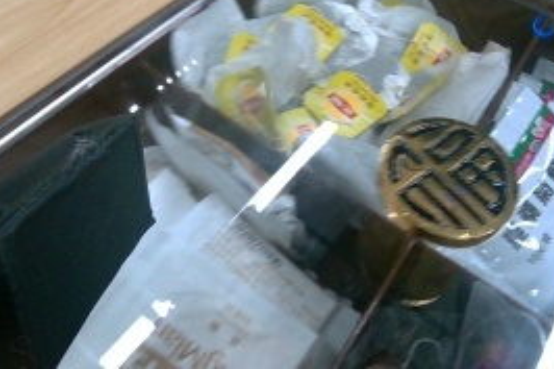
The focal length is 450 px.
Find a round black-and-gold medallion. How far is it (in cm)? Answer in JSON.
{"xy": [446, 182], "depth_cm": 10.5}
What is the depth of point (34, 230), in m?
0.059
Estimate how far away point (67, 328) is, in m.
0.065
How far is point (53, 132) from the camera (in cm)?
15.7
